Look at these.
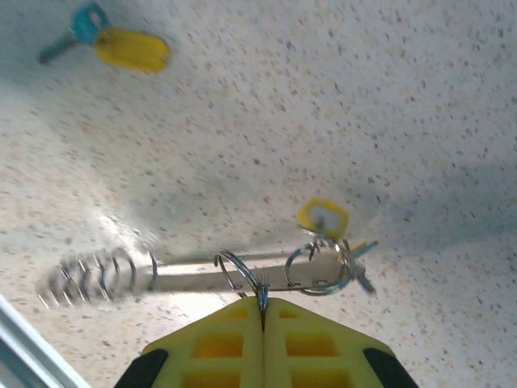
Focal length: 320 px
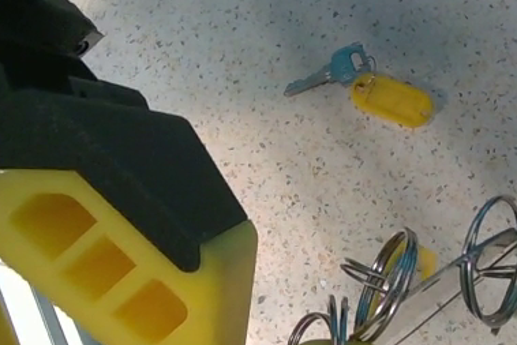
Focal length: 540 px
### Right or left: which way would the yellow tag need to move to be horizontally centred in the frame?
left

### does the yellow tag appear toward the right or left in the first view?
left

